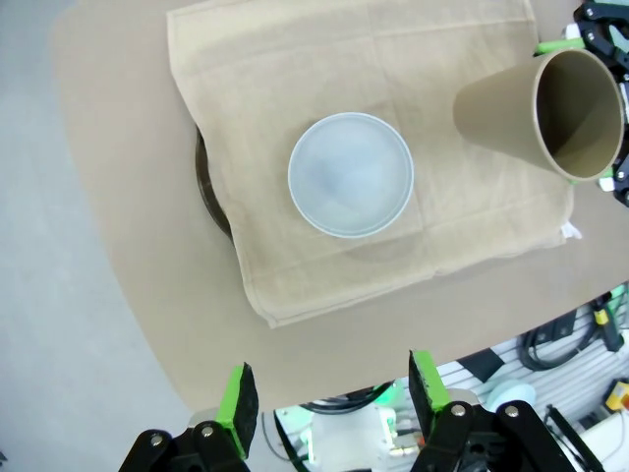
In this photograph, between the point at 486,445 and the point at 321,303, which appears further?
the point at 321,303

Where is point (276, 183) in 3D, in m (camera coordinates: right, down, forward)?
(-0.033, -0.061, 0.359)

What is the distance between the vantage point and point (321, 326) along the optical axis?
0.419 meters

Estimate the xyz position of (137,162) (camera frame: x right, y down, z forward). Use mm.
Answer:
(-179, -84, 336)

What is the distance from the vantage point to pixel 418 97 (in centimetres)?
34.7

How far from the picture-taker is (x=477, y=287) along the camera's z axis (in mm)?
437

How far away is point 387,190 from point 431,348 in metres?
0.243

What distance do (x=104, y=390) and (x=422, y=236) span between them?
1126mm

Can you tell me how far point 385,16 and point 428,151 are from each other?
6.17 inches

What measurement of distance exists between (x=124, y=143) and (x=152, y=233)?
102mm

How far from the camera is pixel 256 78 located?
32.4 cm

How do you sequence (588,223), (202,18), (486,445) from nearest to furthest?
1. (486,445)
2. (202,18)
3. (588,223)

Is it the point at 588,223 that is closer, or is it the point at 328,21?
the point at 328,21

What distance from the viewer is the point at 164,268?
370mm

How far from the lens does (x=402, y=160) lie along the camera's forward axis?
0.333m

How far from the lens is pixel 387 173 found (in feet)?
1.111

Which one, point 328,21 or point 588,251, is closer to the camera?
point 328,21

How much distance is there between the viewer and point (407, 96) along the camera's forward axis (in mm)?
346

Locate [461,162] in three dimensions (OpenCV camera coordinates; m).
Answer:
(0.173, -0.092, 0.373)

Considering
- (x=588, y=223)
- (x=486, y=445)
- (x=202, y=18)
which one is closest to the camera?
(x=486, y=445)

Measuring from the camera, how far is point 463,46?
33.6cm

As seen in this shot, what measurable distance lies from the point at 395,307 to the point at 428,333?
69 millimetres

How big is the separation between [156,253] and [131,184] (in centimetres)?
8.0
